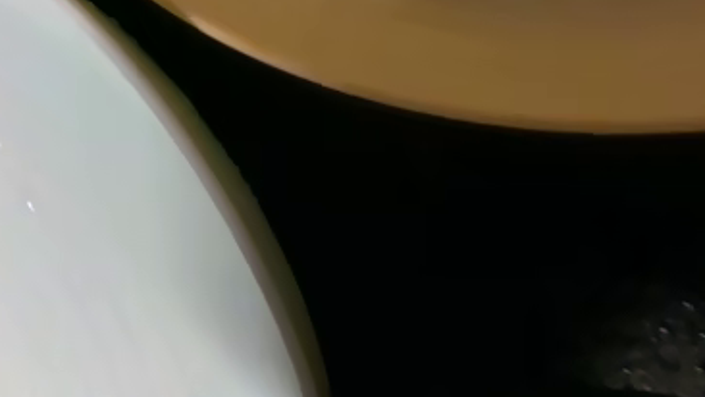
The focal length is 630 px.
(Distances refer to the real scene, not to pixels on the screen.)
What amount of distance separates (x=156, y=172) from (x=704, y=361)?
0.281 feet

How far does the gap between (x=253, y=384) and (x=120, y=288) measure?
1.17 inches

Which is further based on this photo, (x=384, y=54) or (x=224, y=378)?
(x=224, y=378)

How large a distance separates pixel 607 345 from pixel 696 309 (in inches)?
0.49

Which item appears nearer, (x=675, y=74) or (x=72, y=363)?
(x=675, y=74)

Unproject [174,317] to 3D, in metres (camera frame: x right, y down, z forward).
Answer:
(-0.031, 0.021, 0.106)

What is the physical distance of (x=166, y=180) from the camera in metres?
0.100

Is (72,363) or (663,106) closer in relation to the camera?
(663,106)

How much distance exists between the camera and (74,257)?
0.110 m

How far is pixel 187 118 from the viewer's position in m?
0.099

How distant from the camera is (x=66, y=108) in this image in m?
0.103

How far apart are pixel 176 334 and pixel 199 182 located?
1.12 inches

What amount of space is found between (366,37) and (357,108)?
0.051ft

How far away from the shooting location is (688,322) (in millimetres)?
87

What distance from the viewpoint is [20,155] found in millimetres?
109

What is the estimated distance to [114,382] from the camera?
0.373ft

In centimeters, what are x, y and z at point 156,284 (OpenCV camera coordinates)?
(-3.4, 1.5, 10.6)

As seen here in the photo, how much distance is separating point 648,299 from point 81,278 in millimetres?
93

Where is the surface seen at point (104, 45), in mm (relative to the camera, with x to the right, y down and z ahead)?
(-39, -24, 99)

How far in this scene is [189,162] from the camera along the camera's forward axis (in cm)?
9.8

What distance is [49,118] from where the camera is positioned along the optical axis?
105 millimetres
